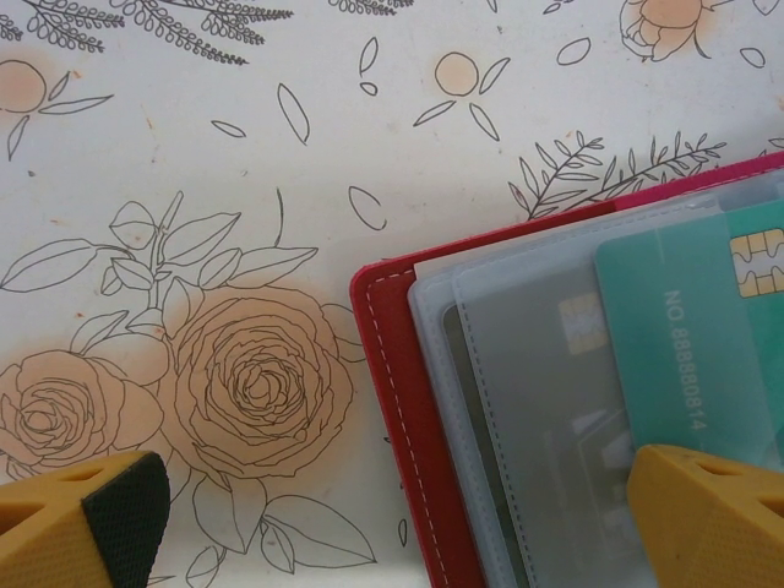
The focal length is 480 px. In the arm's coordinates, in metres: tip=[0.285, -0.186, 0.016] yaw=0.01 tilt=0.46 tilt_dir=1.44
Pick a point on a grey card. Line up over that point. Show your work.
Grey card: at (551, 368)
Going straight down, the gripper lands at: (396, 470)
Error right in the picture ~ 0.029 m
Error up in the picture ~ 0.021 m
Picture right, in the arm's axes = (cos(yaw), sin(yaw)) = (cos(0.01), sin(0.01)) = (1.000, 0.010)
Picture up, in the arm's axes = (-sin(yaw), cos(yaw)) = (-0.010, 1.000)
Move = error right * picture right + error up * picture up = 0.029 * (1.000, 0.010) + 0.021 * (-0.010, 1.000) = (0.029, 0.021) m
Goal = tip + move = (0.285, -0.186) + (0.029, 0.021) = (0.314, -0.165) m
Distance to move = sqrt(0.029**2 + 0.021**2) = 0.036 m
Lined up before the move (within 0.02 m)? 0.036 >= 0.02, so no
